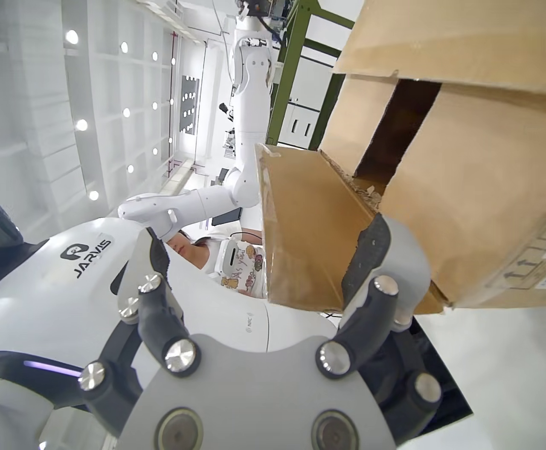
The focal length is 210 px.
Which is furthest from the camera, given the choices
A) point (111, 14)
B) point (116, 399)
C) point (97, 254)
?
point (111, 14)

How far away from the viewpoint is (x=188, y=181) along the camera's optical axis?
22.205 feet

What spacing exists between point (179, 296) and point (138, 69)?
6806 millimetres

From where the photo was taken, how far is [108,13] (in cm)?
373.5

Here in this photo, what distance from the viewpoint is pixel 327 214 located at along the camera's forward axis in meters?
0.199

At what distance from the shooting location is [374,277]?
7.6cm

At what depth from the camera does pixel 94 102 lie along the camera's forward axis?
13.156ft

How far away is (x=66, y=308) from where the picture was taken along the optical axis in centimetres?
23.3

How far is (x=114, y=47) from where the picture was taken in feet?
13.515

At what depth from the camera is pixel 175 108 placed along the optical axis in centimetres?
653.8

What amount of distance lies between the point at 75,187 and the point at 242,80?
17.974 feet

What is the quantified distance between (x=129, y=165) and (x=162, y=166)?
1337mm

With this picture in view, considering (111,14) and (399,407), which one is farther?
(111,14)

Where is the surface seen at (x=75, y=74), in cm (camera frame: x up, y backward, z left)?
(281.4, -363.3, 370.0)

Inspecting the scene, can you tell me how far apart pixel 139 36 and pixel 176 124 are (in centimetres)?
248.7

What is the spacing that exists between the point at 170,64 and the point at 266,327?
26.359 feet

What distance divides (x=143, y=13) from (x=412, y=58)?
7.375 meters

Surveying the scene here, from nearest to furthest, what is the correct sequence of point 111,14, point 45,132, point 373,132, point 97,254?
point 373,132 → point 97,254 → point 45,132 → point 111,14

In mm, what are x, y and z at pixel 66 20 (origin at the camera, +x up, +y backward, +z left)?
(3540, -3100, 3542)

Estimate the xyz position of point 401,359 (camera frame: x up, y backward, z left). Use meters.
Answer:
(-0.050, -0.068, -0.049)

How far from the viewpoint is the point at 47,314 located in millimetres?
220

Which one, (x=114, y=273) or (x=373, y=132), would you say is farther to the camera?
(x=114, y=273)
